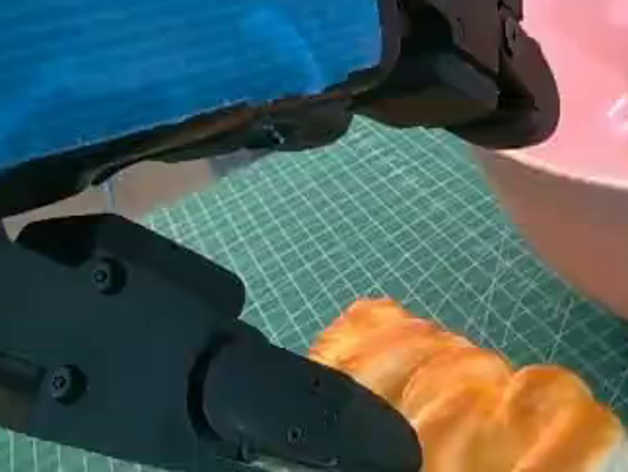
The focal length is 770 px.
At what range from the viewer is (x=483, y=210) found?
345mm

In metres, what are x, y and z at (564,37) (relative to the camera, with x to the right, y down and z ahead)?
(0.091, -0.071, 0.272)

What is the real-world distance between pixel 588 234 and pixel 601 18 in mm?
136

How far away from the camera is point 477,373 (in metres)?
0.201

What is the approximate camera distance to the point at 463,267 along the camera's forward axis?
0.316 metres

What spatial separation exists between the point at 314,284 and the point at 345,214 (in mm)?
53

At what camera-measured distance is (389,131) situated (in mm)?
439

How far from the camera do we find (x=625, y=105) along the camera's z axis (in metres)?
0.283

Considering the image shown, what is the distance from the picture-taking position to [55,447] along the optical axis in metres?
0.310

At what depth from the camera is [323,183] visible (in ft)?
1.357

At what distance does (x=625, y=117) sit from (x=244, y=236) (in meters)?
0.196

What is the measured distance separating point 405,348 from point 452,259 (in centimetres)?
10.8

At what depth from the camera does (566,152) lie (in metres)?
0.265

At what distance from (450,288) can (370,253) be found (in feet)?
0.168

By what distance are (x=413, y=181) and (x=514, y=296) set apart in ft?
0.366

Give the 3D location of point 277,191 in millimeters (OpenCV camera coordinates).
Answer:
(-19, -24, 424)

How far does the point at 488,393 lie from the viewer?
195 mm

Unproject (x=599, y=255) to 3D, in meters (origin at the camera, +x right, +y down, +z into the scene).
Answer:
(0.070, 0.005, 0.181)
